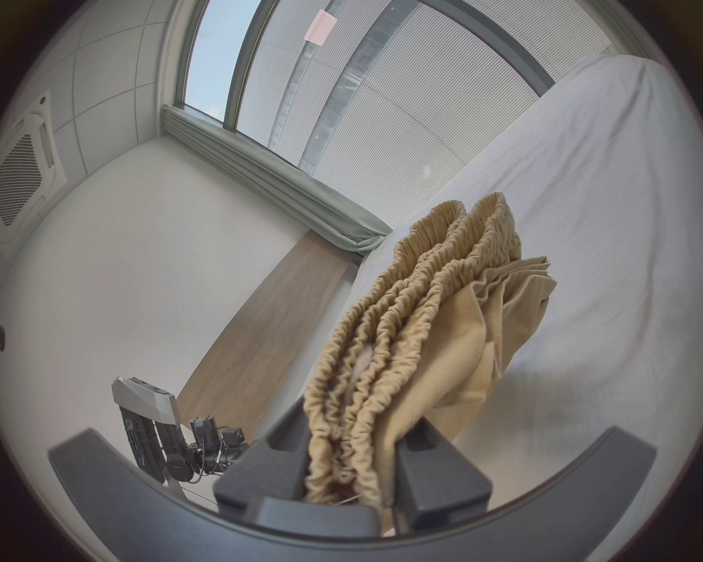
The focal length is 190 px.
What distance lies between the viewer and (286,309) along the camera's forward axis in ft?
3.415

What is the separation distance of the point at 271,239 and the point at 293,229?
19.7 cm

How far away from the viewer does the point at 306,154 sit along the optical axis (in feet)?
3.851

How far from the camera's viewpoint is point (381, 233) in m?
1.324

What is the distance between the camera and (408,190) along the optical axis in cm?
113.5

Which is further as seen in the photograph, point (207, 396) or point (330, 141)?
point (330, 141)

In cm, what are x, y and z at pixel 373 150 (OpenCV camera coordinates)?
(13.8, -81.7, 103.6)

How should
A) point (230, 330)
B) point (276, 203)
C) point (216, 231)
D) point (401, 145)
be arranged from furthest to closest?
point (276, 203)
point (216, 231)
point (401, 145)
point (230, 330)

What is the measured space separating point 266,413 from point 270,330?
422mm

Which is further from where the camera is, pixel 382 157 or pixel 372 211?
pixel 372 211

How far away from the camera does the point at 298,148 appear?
1162 mm

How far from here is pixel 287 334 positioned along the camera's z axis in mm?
975

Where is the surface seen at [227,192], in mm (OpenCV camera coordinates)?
(-987, -713, 1269)

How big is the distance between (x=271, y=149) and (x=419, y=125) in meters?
1.078

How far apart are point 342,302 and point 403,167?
3.131 feet

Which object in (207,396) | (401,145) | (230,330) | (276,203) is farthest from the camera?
(276,203)

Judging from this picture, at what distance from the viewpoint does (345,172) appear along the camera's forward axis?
46.84 inches

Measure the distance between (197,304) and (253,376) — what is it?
49.7 centimetres

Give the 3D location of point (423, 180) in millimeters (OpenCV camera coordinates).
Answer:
(450, -631, 1056)

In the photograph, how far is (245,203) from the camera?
1.307 m

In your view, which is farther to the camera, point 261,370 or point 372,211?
point 372,211

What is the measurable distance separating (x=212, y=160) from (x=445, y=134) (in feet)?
5.721

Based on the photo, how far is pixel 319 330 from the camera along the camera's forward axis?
1.102 metres
